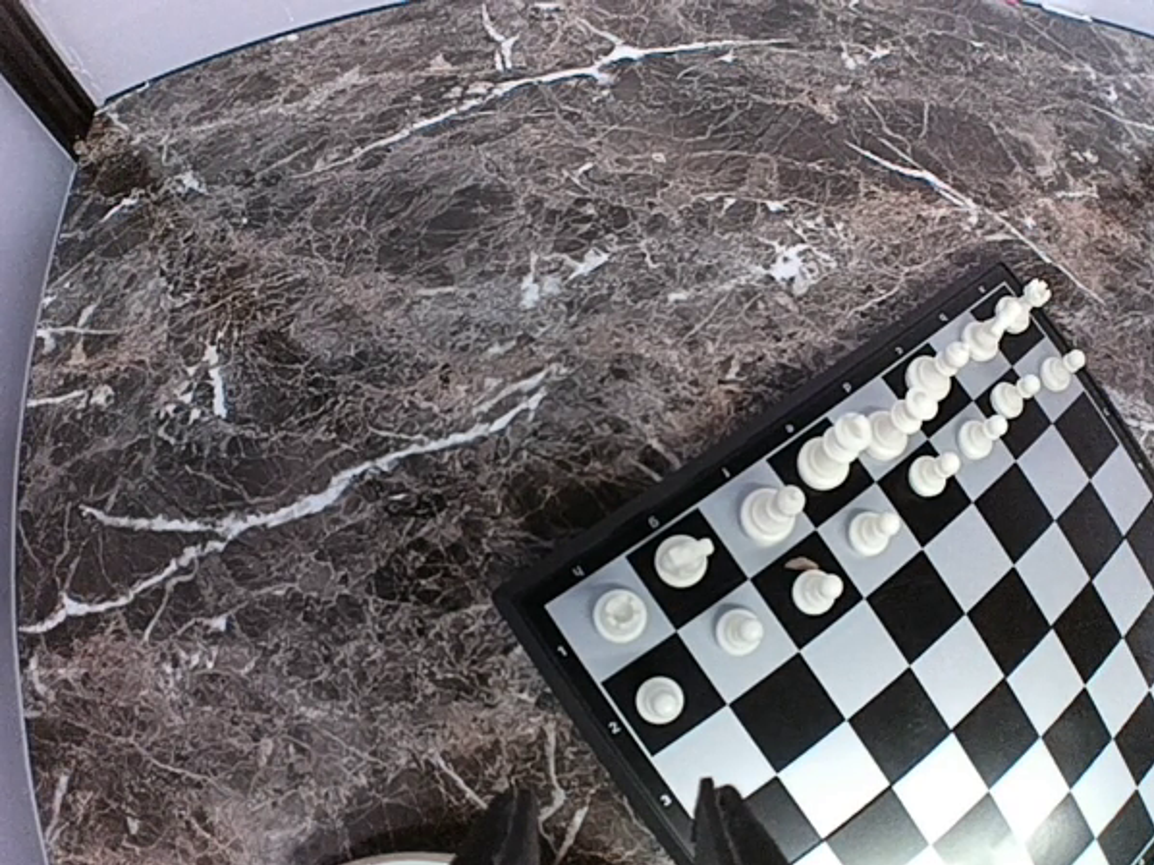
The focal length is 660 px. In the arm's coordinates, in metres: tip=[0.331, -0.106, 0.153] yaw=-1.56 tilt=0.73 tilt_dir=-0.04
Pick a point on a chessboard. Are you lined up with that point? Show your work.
Chessboard: at (958, 752)
Going straight down, the gripper lands at: (599, 738)
Error right in the picture ~ 0.136 m
Error up in the picture ~ -0.018 m
Picture right, in the arm's axes = (cos(yaw), sin(yaw)) = (cos(-1.56), sin(-1.56)) = (0.011, -1.000)
Picture up, in the arm's axes = (-sin(yaw), cos(yaw)) = (1.000, 0.011)
Move = error right * picture right + error up * picture up = 0.136 * (0.011, -1.000) + (-0.018) * (1.000, 0.011) = (-0.017, -0.136) m
New position = tip + move = (0.331, -0.106) + (-0.017, -0.136) = (0.314, -0.242) m
Length of the move = sqrt((-0.017)**2 + (-0.136)**2) = 0.137 m
Lined up (within 0.02 m)? 0.137 >= 0.02, so no
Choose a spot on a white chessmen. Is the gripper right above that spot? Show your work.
White chessmen: at (824, 458)
Going straight down, the gripper lands at: (599, 738)
Error right in the picture ~ 0.084 m
Error up in the picture ~ 0.095 m
Picture right, in the arm's axes = (cos(yaw), sin(yaw)) = (cos(-1.56), sin(-1.56)) = (0.011, -1.000)
Picture up, in the arm's axes = (-sin(yaw), cos(yaw)) = (1.000, 0.011)
Move = error right * picture right + error up * picture up = 0.084 * (0.011, -1.000) + 0.095 * (1.000, 0.011) = (0.096, -0.083) m
New position = tip + move = (0.331, -0.106) + (0.096, -0.083) = (0.427, -0.189) m
Length of the move = sqrt(0.096**2 + (-0.083)**2) = 0.127 m
Lined up (within 0.02 m)? 0.127 >= 0.02, so no
